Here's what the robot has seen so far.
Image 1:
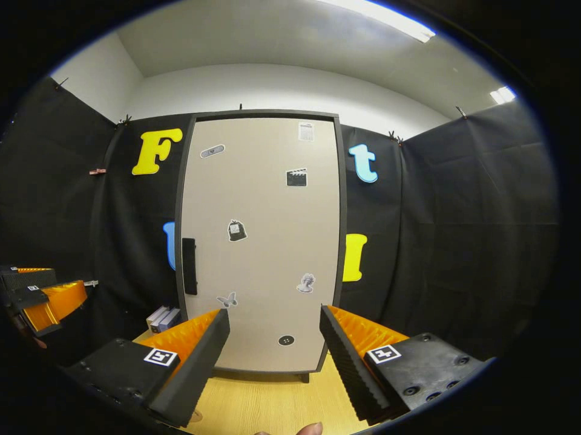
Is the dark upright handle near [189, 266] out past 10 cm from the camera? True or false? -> true
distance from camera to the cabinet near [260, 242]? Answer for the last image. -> 33.0 cm
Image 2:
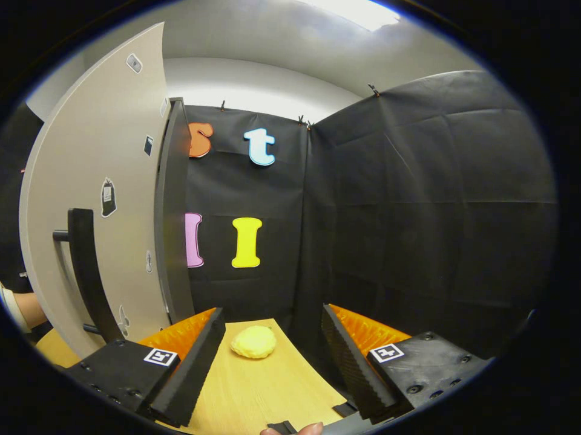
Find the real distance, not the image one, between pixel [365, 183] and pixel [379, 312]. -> 62.6 cm
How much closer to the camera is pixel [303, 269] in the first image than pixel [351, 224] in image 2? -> 44.6 cm
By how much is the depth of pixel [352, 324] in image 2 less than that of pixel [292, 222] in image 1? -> 23.5 cm
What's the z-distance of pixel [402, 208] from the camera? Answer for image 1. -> 80.4 cm
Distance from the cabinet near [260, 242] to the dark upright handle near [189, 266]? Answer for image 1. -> 16.1 cm
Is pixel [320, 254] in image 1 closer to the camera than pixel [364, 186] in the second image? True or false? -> true
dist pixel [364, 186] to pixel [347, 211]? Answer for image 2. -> 15.1 cm
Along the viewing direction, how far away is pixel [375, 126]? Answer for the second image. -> 66.1 cm
